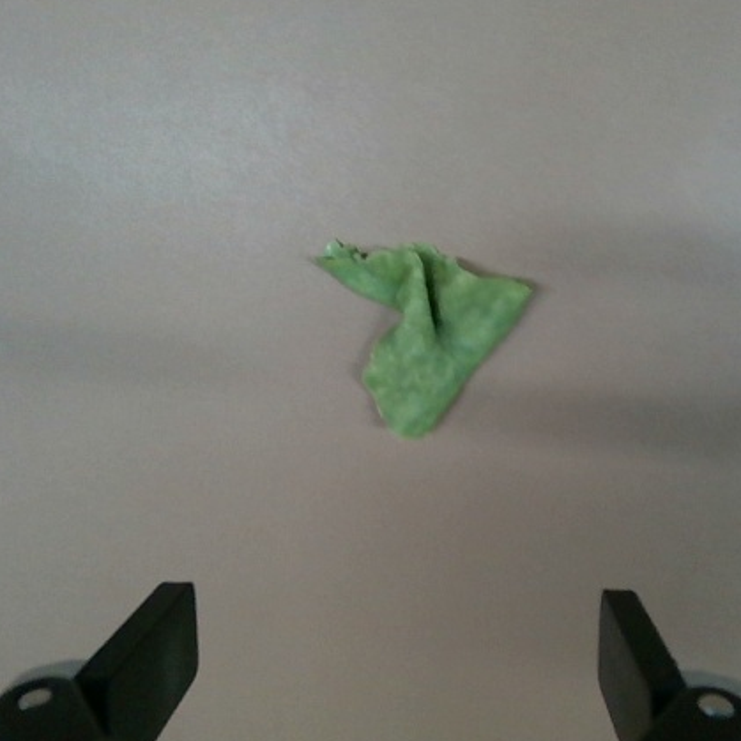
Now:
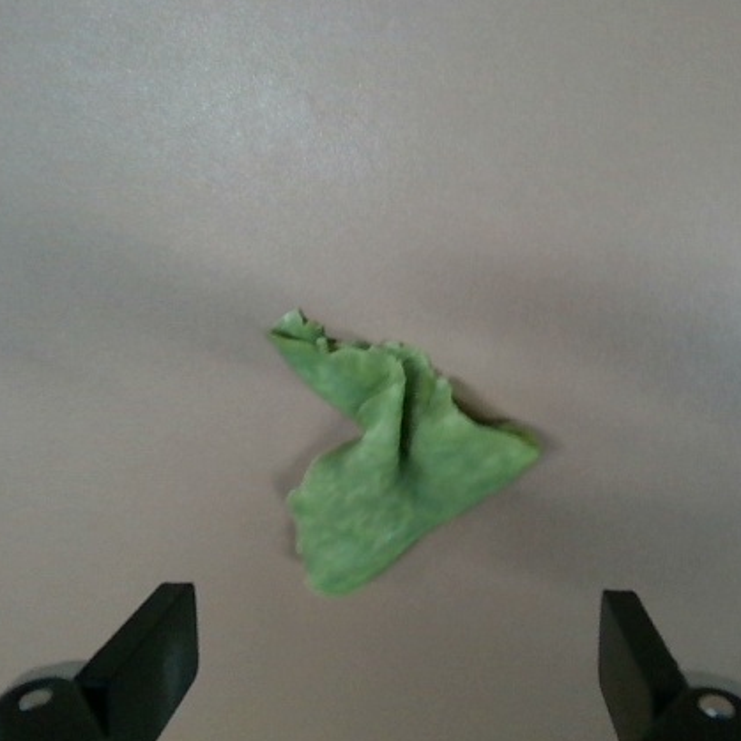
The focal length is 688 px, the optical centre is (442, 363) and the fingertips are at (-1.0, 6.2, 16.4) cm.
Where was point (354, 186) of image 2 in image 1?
[353, 140]
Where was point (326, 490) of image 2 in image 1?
[388, 361]
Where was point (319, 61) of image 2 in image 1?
[304, 58]
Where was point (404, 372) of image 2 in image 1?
[420, 259]
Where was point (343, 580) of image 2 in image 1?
[418, 424]
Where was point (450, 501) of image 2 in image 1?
[478, 344]
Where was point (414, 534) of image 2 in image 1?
[460, 378]
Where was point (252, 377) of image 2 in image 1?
[315, 297]
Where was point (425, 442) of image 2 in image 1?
[447, 302]
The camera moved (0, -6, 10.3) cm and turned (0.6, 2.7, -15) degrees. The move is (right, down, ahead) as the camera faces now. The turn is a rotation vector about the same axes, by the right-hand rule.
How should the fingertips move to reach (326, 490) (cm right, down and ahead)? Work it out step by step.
In image 1: (388, 361)
Lens distortion: small
Corrected for the turn = (388, 361) rotated by (-0.6, -2.7, 15) degrees = (357, 350)
Disparity in y = 350 - 490 = -140 px
Pixels from centre = 350 - 363 = -13 px
Depth = (focal length * move down - pixels from centre * move ahead) / disparity = (688 * (-6) - (-13) * 10.3) / (-140) = (-4128 - (-133.9)) / (-140) = -3994.1 / (-140) = 28.5 cm
Right of the camera = (x - centre x) * depth / focal length = (326 - 442) * 28.5 / 688 = -4.8 cm
Down from the camera = (y - centre y) * depth / focal length = (490 - 363) * 28.5 / 688 = 5.3 cm
Offset = (right, down, depth) - fingertips = (-4.8, 5.3, 28.5) - (-1.0, 6.2, 16.4) = (-3.8, -0.9, 12.1) cm
Would closing now pinch that exact spot? no
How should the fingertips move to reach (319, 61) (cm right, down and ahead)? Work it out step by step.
In image 1: (304, 58)
Lens distortion: small
Corrected for the turn = (304, 58) rotated by (-0.6, -2.7, 15) degrees = (354, 35)
Disparity in x = 354 - 319 = 35 px
Pixels from centre = 354 - 442 = -88 px
Depth = (focal length * move right - pixels from centre * move ahead) / disparity = (688 * 0 - (-88) * 10.3) / 35 = (0 - (-906.4)) / 35 = 906.4 / 35 = 25.9 cm
Right of the camera = (x - centre x) * depth / focal length = (319 - 442) * 25.9 / 688 = -4.6 cm
Down from the camera = (y - centre y) * depth / focal length = (61 - 363) * 25.9 / 688 = -11.4 cm
Offset = (right, down, depth) - fingertips = (-4.6, -11.4, 25.9) - (-1.0, 6.2, 16.4) = (-3.6, -17.6, 9.5) cm
Would closing now pinch that exact spot? no
